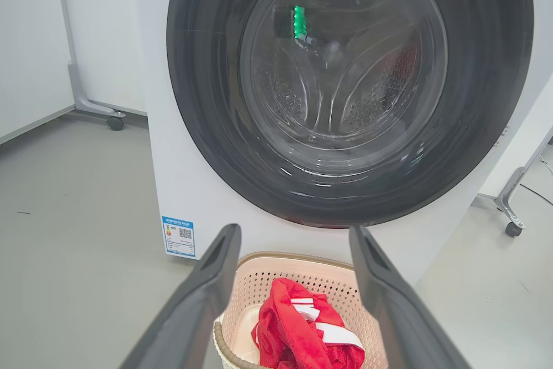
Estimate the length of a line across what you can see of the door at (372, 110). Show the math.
Real size ≈ 47.4 cm
Edges: (180, 110), (513, 110)
Apparent size = 513 - 180 = 333 px
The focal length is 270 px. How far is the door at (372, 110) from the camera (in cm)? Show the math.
Depth = focal length · real size / apparent size = 270 · 47.4 / 333 = 38.4 cm
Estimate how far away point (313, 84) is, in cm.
43.5
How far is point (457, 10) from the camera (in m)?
0.32
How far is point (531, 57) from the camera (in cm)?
35.7
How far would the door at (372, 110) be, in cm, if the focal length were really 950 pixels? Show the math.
Depth = focal length · real size / apparent size = 950 · 47.4 / 333 = 135.2 cm
